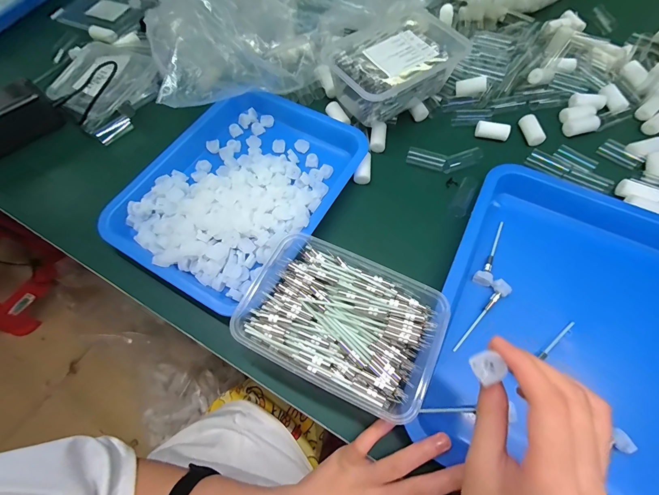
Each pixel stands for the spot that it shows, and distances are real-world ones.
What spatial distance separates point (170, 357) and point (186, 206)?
0.631 meters

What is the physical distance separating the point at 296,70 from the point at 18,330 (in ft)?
4.109

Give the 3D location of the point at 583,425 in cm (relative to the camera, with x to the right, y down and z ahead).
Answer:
(12.7, 8.9, 15.7)

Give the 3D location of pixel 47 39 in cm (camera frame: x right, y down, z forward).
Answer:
(-48.4, -35.5, 53.7)

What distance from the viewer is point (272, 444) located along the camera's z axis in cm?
44.7

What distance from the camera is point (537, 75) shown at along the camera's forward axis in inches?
17.89

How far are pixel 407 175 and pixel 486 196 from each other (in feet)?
0.336

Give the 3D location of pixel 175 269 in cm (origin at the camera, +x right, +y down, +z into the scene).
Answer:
(-16.5, 2.3, 33.7)

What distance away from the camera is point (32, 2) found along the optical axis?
577 mm

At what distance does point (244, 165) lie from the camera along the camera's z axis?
1.315 feet

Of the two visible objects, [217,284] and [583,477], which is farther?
[217,284]

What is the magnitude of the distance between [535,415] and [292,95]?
462mm

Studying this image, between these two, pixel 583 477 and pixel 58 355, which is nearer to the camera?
pixel 583 477

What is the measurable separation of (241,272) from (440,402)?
0.768ft

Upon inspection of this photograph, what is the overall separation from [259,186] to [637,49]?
2.048 ft

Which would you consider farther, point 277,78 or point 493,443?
point 277,78

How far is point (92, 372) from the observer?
102.5 cm

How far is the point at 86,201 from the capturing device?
519 millimetres

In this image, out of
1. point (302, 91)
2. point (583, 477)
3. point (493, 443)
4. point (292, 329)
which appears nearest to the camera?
point (583, 477)

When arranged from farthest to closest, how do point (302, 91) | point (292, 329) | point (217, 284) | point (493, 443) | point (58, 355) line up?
point (58, 355) → point (302, 91) → point (217, 284) → point (292, 329) → point (493, 443)

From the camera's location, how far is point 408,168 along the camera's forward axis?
0.423m

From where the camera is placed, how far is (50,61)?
51.0 cm

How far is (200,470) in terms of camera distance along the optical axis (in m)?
0.304
